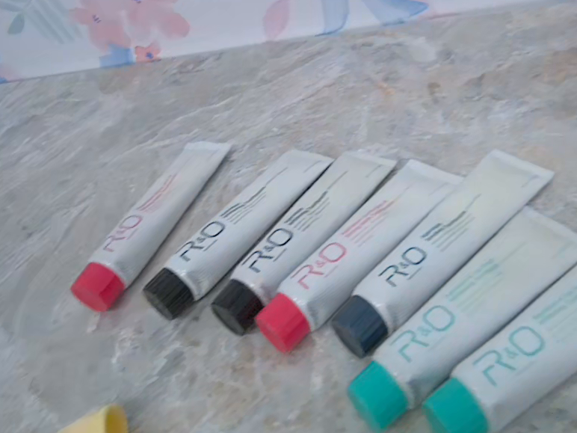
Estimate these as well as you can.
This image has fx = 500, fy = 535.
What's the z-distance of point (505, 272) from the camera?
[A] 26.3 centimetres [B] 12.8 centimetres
A
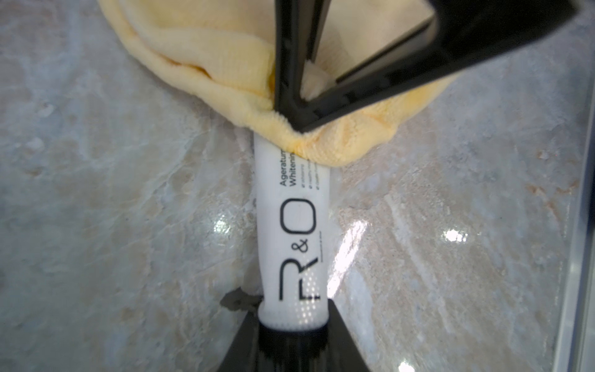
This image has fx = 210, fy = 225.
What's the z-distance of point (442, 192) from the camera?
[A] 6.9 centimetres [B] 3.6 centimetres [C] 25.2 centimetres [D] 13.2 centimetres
D
